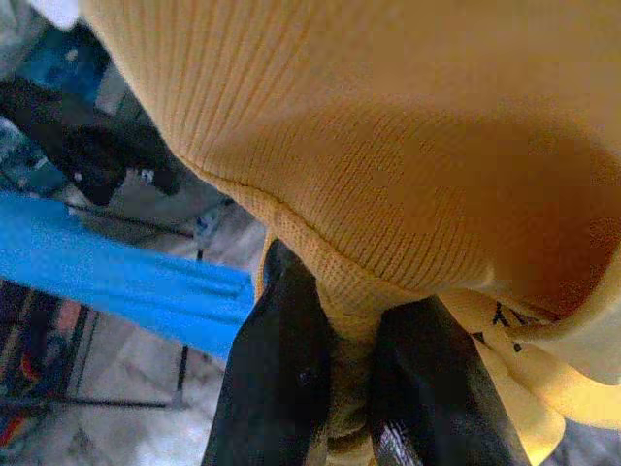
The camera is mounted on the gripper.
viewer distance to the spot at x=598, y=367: 3 in
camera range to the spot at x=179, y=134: 2 in
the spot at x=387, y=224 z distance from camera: 2 in
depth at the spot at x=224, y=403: 2 in
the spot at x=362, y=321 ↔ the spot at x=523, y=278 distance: 1 in
